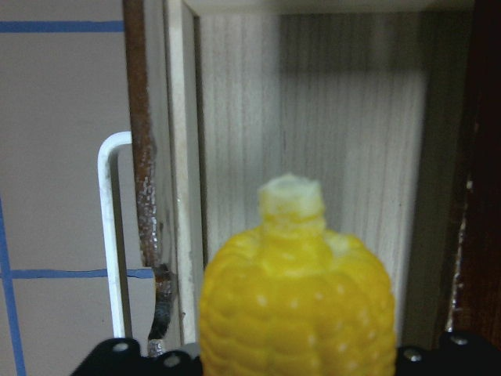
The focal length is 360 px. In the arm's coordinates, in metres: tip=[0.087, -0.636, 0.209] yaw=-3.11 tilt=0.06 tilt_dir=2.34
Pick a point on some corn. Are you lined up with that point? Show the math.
Corn: pixel (297, 298)
Going straight down, the gripper lands at: (266, 254)
Offset right in the image ≈ -0.002 m
Offset up in the image ≈ 0.037 m (measured in the arm's xy plane; from this camera angle, the point appears below the landing spot)
Image right, in the arm's axes = (cos(yaw), sin(yaw)) = (cos(-3.11), sin(-3.11)) = (-1.000, -0.032)
Image up, in the arm's axes = (-sin(yaw), cos(yaw)) = (0.032, -1.000)
Move = offset right × image right + offset up × image up = -0.002 × (-1.000, -0.032) + 0.037 × (0.032, -1.000) = (0.003, -0.037) m
New position = tip + move = (0.087, -0.636) + (0.003, -0.037) = (0.090, -0.673) m
Length of the move = √(0.003² + (-0.037)²) = 0.037 m
Lined up (within 0.02 m)? 0.037 ≥ 0.02, so no
